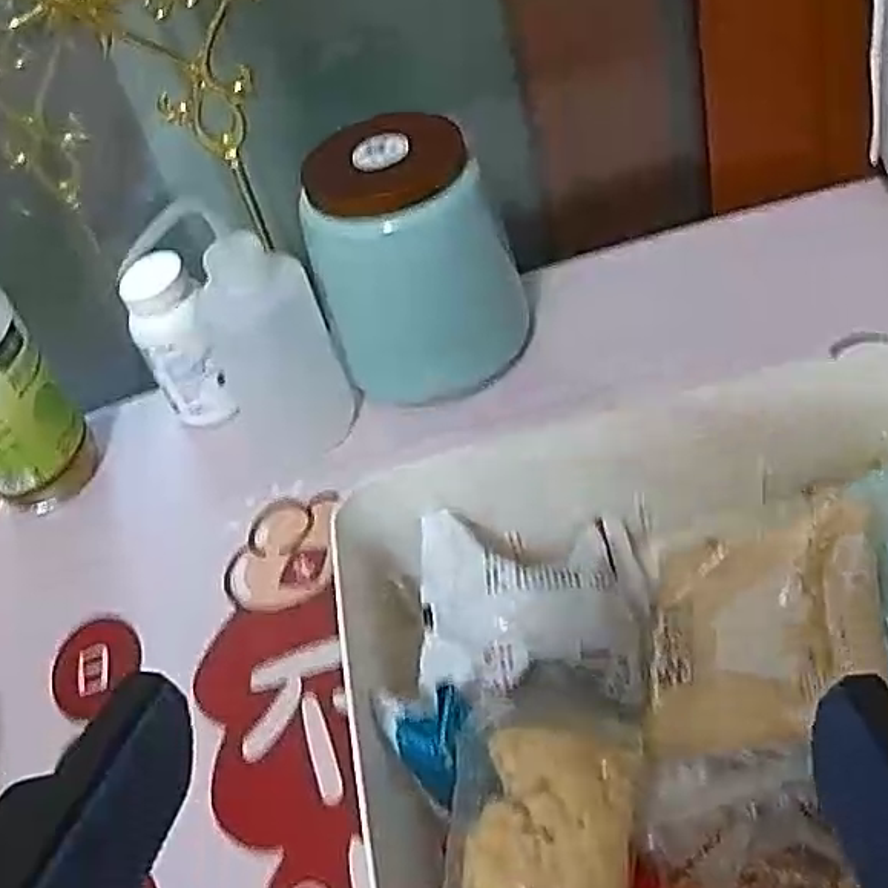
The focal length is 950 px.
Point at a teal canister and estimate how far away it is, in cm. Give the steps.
Location: (424, 296)
Opposite edges: (358, 123), (461, 393)
Apparent span = sqrt((461 - 358)^2 + (393 - 123)^2) = 289 px
True span: about 15.7 cm
Depth = focal length * true span / apparent span = 950 * 15.7 / 289 = 51.6 cm
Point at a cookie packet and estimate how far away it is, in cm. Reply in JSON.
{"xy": [552, 767], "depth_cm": 31.3}
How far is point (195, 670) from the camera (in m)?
0.44
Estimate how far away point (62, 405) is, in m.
0.52
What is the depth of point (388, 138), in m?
0.47
